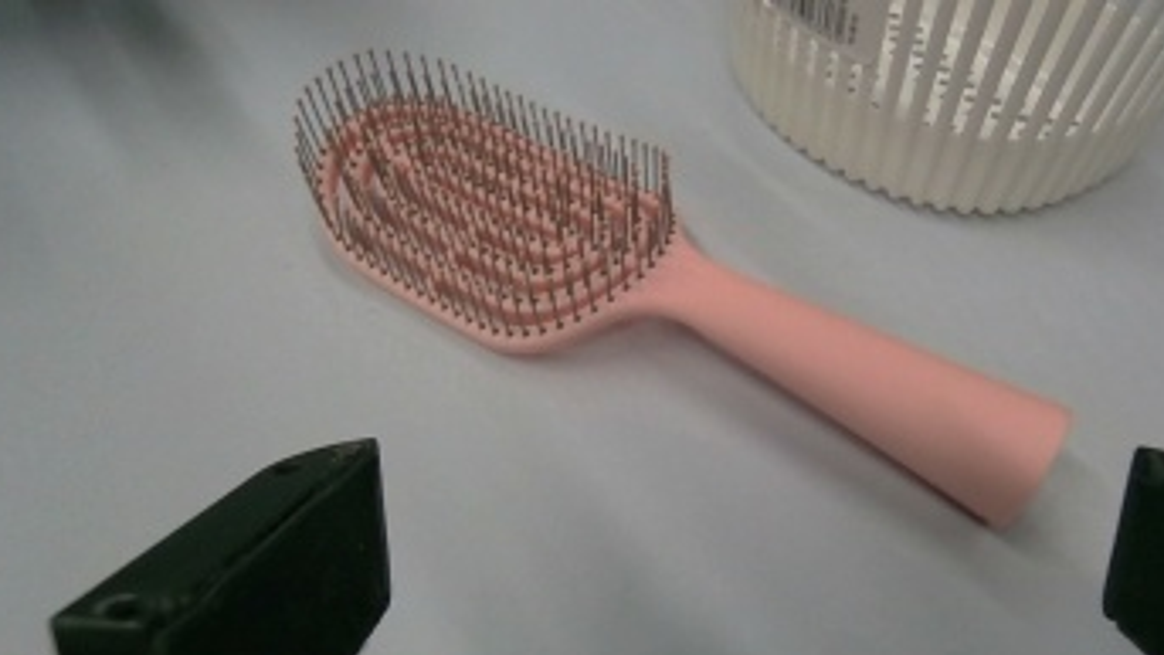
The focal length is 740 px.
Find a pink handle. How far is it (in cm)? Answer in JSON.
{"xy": [968, 432], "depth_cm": 16.2}
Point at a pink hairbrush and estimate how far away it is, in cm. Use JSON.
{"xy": [493, 208], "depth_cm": 22.1}
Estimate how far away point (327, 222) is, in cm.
22.0
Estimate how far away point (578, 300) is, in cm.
19.5
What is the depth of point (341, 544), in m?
0.077
